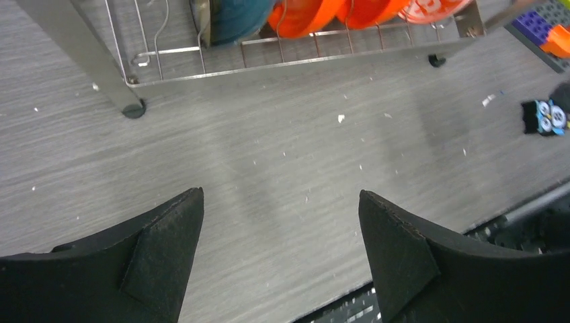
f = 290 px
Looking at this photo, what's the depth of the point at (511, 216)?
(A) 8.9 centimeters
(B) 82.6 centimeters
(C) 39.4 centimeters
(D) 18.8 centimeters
C

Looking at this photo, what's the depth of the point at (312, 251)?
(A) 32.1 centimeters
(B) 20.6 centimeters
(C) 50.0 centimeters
A

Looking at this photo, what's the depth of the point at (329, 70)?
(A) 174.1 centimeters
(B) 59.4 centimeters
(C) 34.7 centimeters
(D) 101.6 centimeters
C

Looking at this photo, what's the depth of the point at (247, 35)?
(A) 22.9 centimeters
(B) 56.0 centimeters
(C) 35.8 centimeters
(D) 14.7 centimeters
A

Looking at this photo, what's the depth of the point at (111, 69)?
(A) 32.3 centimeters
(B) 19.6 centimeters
B

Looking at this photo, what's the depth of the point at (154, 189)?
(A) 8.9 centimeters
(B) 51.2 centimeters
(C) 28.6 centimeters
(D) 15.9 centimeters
C

